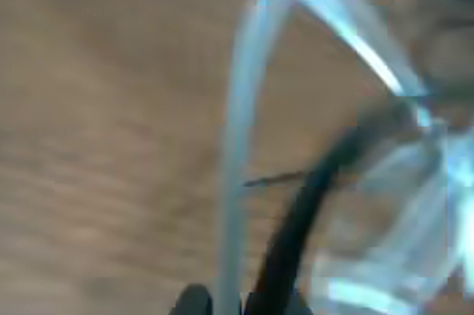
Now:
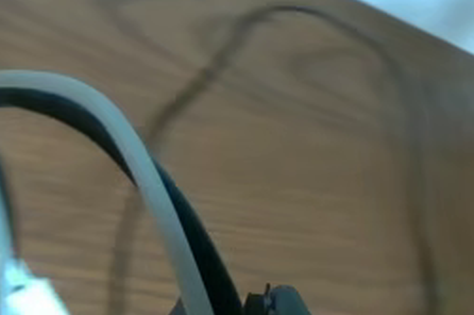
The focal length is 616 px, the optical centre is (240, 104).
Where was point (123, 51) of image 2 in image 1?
out of view
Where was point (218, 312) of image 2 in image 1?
on the gripper
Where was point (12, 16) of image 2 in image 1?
out of view
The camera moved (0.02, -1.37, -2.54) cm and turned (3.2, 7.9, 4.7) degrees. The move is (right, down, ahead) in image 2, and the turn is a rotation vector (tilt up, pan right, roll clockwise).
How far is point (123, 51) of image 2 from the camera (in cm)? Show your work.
In image 1: out of view, so can't triangulate
Depth by eye ≈ 45.9 cm
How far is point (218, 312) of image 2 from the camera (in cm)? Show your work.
In image 1: it moves with the camera, so can't triangulate
Depth by eye ≈ 8.3 cm
